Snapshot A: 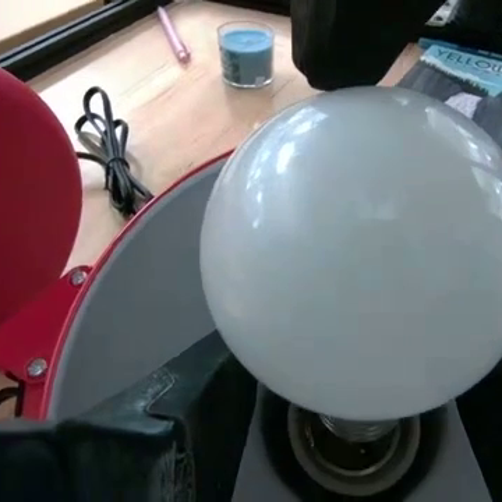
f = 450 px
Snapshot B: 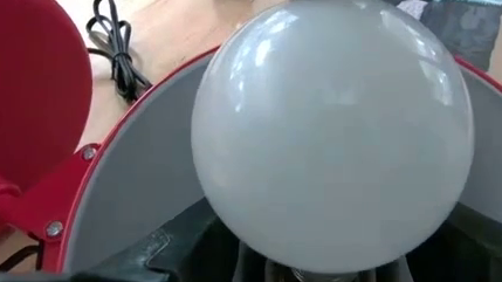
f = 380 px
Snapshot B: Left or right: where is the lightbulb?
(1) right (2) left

1

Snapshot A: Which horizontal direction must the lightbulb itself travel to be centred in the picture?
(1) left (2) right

1

